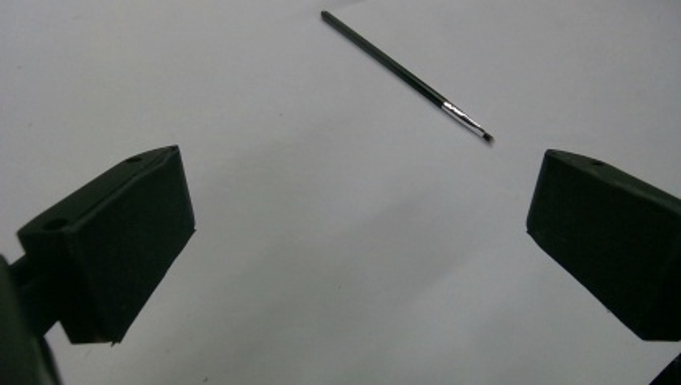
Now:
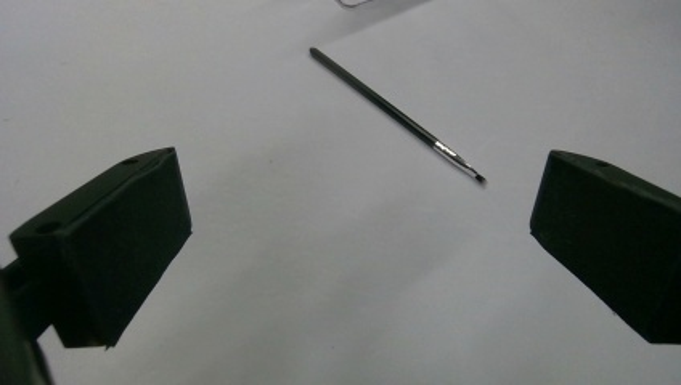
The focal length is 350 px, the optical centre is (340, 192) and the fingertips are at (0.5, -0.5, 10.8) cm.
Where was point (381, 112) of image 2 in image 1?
[391, 74]
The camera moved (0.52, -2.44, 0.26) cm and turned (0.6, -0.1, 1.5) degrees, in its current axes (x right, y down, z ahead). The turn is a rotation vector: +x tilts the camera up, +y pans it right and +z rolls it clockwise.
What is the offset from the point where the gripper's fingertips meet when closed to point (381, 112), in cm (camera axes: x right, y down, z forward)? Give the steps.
Match in image 1: (391, 74)
Lens distortion: small
Corrected for the turn = (391, 74) rotated by (-0.6, 0.1, -1.5) degrees = (388, 77)
Disparity in y = 77 - 112 = -35 px
Pixels from centre = 77 - 192 = -115 px
Depth = (focal length · move down - pixels from centre · move ahead) / disparity = (350 · (-2.44) - (-115) · 0.26) / (-35) = (-854 - (-29.9)) / (-35) = -824.1 / (-35) = 23.5 cm
Right of the camera = (x - centre x) · depth / focal length = (381 - 340) · 23.5 / 350 = 2.8 cm
Down from the camera = (y - centre y) · depth / focal length = (112 - 192) · 23.5 / 350 = -5.4 cm
Offset = (right, down, depth) - fingertips = (2.8, -5.4, 23.5) - (0.5, -0.5, 10.8) = (2.3, -4.9, 12.7) cm
Between the fingers? no
